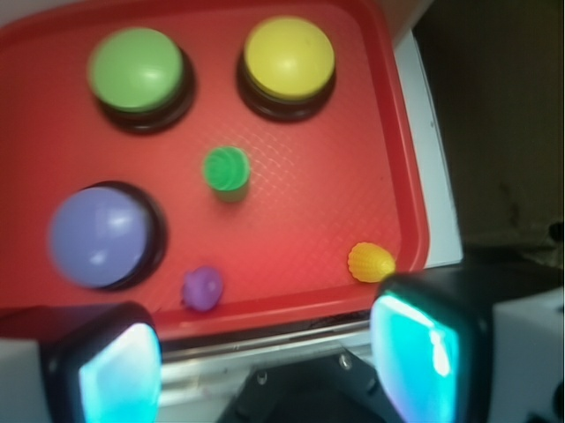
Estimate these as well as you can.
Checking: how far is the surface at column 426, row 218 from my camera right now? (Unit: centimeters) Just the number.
23.0
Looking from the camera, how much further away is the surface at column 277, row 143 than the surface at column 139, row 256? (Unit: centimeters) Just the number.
4.5
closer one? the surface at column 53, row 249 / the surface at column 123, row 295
surface at column 53, row 249
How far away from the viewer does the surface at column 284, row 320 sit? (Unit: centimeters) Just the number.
21.6
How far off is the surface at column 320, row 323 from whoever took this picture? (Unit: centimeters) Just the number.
22.1
